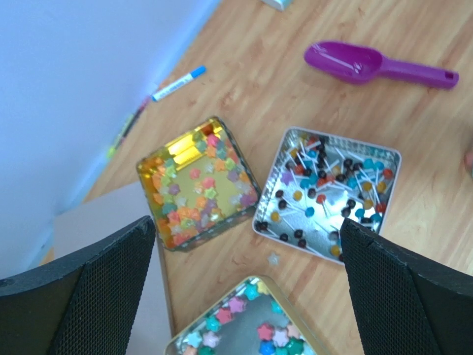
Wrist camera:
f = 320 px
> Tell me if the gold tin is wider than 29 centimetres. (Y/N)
N
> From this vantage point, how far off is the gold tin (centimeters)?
59.2 centimetres
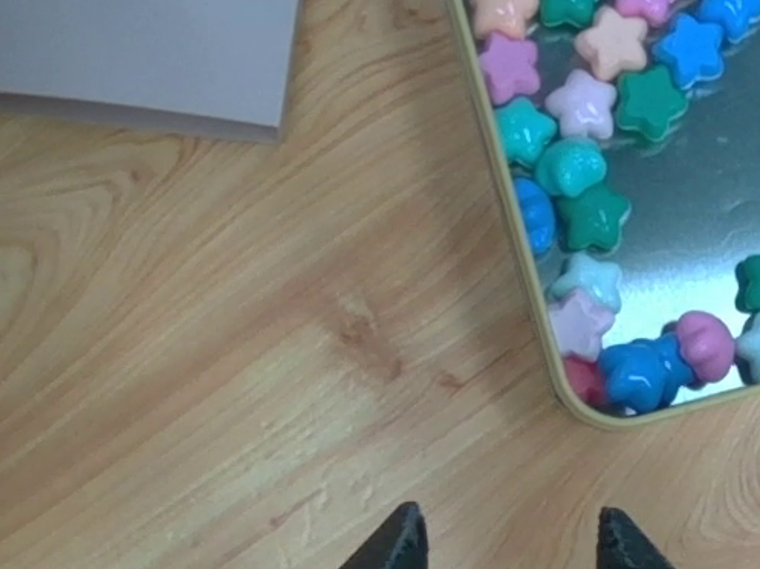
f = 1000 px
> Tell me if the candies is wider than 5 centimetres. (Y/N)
N
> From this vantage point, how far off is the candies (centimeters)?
32.4 centimetres
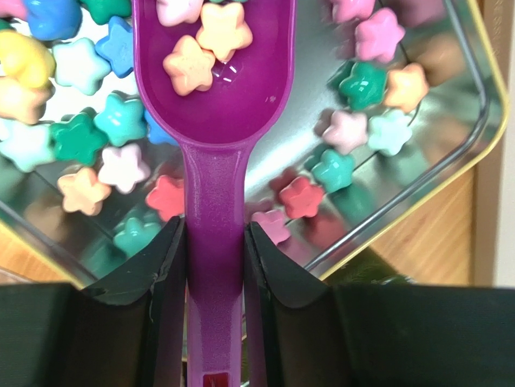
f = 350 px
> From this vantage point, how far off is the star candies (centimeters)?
15.3 centimetres
